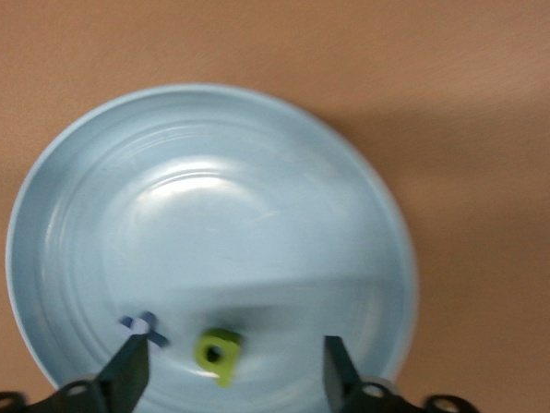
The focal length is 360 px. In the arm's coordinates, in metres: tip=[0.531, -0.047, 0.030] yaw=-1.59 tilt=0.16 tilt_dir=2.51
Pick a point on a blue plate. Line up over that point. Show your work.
Blue plate: at (206, 207)
Going straight down, the gripper lands at: (244, 324)
Offset right in the picture ≈ -0.017 m
Offset up in the picture ≈ 0.067 m
Picture right, in the arm's axes = (cos(yaw), sin(yaw)) = (cos(-1.59), sin(-1.59)) = (-0.019, -1.000)
Picture up, in the arm's axes = (-sin(yaw), cos(yaw)) = (1.000, -0.019)
Move = offset right × picture right + offset up × picture up = -0.017 × (-0.019, -1.000) + 0.067 × (1.000, -0.019) = (0.067, 0.016) m
Goal = tip + move = (0.531, -0.047) + (0.067, 0.016) = (0.598, -0.031) m
Distance to move = √(0.067² + 0.016²) = 0.069 m
Lined up before the move (within 0.02 m)? 0.069 ≥ 0.02, so no
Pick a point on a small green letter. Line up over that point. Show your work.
Small green letter: at (219, 346)
Going straight down, the gripper lands at: (244, 324)
Offset right in the picture ≈ -0.014 m
Offset up in the picture ≈ -0.009 m
Picture right, in the arm's axes = (cos(yaw), sin(yaw)) = (cos(-1.59), sin(-1.59)) = (-0.019, -1.000)
Picture up, in the arm's axes = (-sin(yaw), cos(yaw)) = (1.000, -0.019)
Move = offset right × picture right + offset up × picture up = -0.014 × (-0.019, -1.000) + (-0.009) × (1.000, -0.019) = (-0.009, 0.014) m
Goal = tip + move = (0.531, -0.047) + (-0.009, 0.014) = (0.522, -0.033) m
Distance to move = √((-0.009)² + 0.014²) = 0.017 m
Lined up before the move (within 0.02 m)? 0.017 < 0.02, so yes
